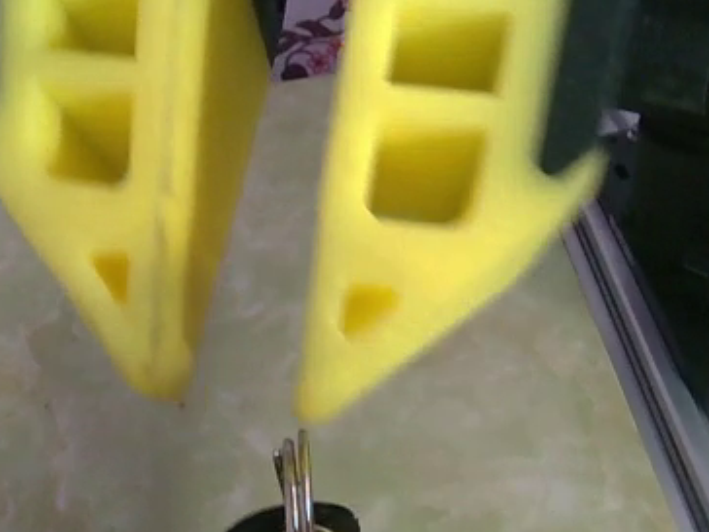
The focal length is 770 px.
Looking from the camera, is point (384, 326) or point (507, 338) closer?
point (384, 326)

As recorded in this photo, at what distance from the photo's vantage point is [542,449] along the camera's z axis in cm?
31.4

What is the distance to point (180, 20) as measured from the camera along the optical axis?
7.7cm

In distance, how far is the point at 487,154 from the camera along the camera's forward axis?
0.07 m

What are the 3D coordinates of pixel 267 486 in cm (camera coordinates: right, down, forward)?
(-3.6, 9.2, 31.5)

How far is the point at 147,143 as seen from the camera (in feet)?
0.25

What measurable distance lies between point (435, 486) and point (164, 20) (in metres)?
0.26

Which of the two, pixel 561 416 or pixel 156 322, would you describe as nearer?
pixel 156 322

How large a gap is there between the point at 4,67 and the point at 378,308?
0.05 meters

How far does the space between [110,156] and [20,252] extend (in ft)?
1.44

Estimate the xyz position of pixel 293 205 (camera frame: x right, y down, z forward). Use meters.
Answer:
(-0.039, -0.038, 0.482)

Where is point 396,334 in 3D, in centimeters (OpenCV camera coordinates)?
(0.4, 0.7, 7.8)

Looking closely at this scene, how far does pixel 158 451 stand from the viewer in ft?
1.11

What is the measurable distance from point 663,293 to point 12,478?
311 millimetres

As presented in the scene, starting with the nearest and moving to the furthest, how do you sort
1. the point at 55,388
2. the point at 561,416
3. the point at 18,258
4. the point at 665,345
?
the point at 561,416, the point at 665,345, the point at 55,388, the point at 18,258

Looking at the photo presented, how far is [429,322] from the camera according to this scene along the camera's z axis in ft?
0.26

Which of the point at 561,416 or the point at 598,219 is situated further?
the point at 598,219

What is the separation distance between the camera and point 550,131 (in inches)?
2.92

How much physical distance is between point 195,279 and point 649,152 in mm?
314

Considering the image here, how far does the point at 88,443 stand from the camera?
347mm

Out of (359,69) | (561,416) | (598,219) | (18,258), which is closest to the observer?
(359,69)

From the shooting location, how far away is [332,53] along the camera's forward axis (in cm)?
67.0

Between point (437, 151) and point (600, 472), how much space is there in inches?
10.13
